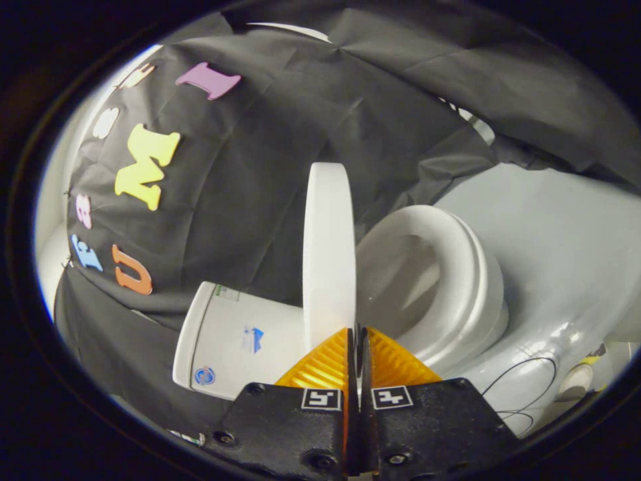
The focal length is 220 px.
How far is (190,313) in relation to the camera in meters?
0.459

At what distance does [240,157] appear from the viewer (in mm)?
818

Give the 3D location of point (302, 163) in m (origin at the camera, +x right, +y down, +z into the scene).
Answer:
(-0.090, -0.380, 0.878)

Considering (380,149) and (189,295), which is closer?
(380,149)

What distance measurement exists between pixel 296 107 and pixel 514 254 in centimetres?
98.0

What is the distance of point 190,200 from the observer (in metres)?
0.852

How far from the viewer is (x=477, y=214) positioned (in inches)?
22.95

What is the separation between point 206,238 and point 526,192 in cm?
131.0

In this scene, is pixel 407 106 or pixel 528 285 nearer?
pixel 528 285

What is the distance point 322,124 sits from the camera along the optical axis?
784mm

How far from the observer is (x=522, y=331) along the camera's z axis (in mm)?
282

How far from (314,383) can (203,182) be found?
3.256 ft

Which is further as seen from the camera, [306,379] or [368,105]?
[368,105]

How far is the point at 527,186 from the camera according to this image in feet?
1.348

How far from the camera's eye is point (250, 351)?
1.476 ft

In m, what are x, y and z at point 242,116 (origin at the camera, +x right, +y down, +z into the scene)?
(-0.364, -0.596, 0.723)

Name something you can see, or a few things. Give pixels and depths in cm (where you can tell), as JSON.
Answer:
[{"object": "tank", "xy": [237, 340], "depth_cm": 46.2}, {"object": "thin black cable", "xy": [555, 366]}, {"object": "seat ring", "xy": [457, 280]}, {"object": "white toilet lid", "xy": [328, 247]}]

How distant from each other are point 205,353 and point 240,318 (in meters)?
0.159
